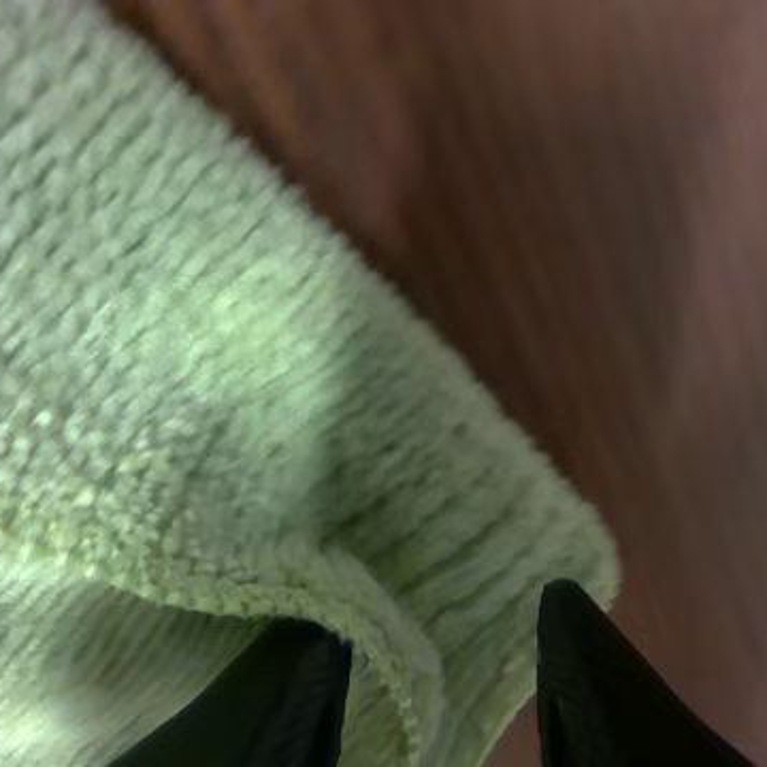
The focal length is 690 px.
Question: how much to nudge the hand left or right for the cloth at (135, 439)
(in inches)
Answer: Left 1.5in

